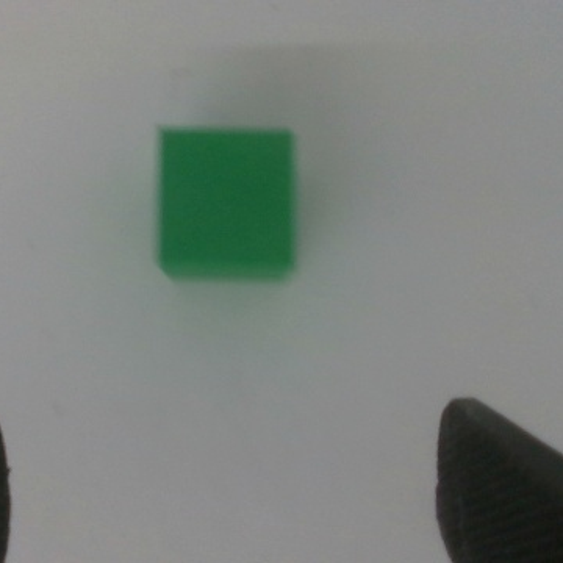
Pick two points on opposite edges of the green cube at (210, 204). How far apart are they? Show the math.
True span ≈ 4.9 cm
Edges: (158, 204), (294, 204)
Span in pixels = 294 − 158 = 136 px
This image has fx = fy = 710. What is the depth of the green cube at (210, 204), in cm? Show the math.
Distance = focal length × true span ÷ span in pixels = 710 × 4.9 ÷ 136 = 25.6 cm
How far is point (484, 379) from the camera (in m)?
0.29
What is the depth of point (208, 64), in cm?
31.5
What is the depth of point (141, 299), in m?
0.30
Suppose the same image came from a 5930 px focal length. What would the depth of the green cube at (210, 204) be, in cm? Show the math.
Distance = focal length × true span ÷ span in pixels = 5930 × 4.9 ÷ 136 = 213.7 cm
